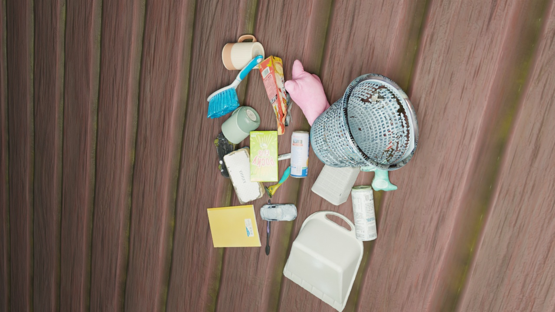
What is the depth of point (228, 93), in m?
1.209
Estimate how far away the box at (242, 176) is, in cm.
127.3
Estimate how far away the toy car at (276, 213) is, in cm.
125.9
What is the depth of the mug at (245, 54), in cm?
122.8
